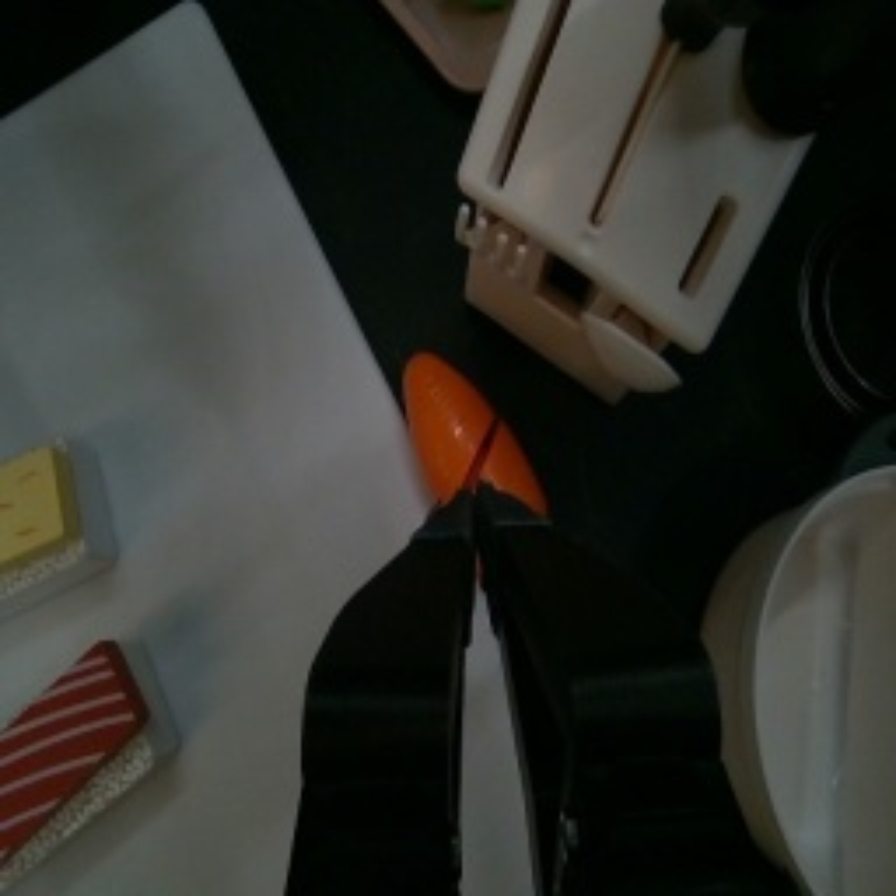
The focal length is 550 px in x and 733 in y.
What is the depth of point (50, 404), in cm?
22.8
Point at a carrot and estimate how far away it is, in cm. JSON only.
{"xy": [467, 439], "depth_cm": 20.1}
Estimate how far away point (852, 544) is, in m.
0.214
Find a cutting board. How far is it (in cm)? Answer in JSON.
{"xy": [197, 299], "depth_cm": 23.7}
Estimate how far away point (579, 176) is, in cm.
13.1
